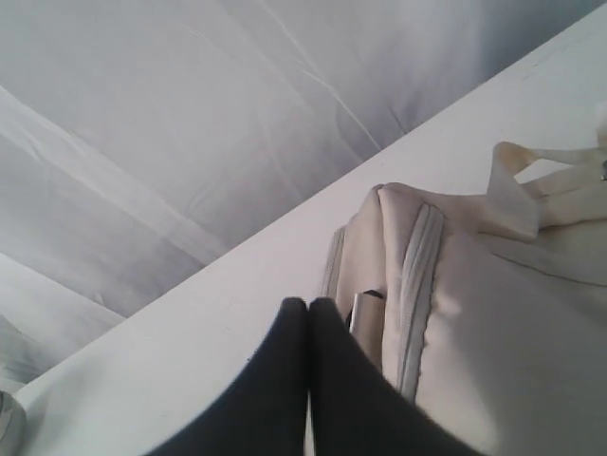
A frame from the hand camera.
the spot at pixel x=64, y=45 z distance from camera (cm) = 59.7
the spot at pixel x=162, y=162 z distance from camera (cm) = 71.5
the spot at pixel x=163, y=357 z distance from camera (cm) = 66.7
